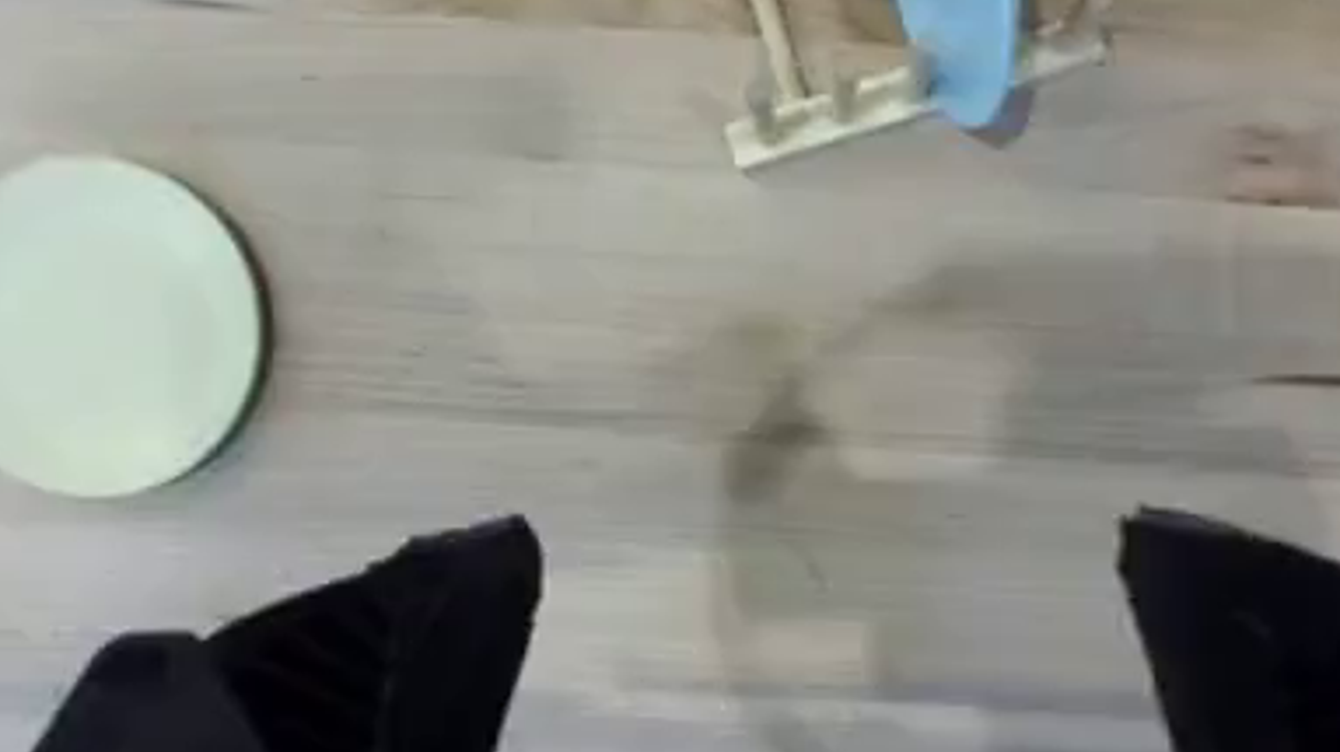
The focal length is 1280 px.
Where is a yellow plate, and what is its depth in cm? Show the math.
Pixel: (92, 327)
Edge pixels: (96, 155), (96, 498)
Span in pixels = 498 − 155 = 343 px
Actual span ≈ 11.8 cm
Distance from the camera = focal length × actual span / span in pixels = 1280 × 11.8 / 343 = 44.0 cm
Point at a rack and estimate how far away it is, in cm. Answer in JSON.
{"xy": [876, 106], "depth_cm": 41.7}
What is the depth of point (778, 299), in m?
0.44
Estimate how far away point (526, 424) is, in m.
0.44
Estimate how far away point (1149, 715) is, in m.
0.45
